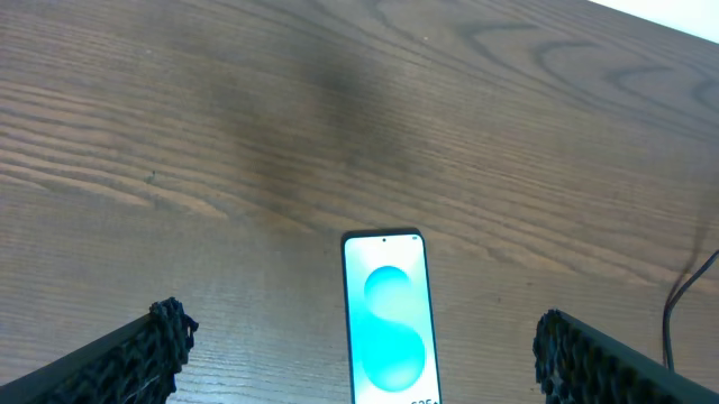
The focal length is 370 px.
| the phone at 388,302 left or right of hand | Right |
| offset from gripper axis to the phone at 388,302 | Right 2 cm / down 14 cm |
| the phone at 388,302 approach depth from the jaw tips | 17 cm |
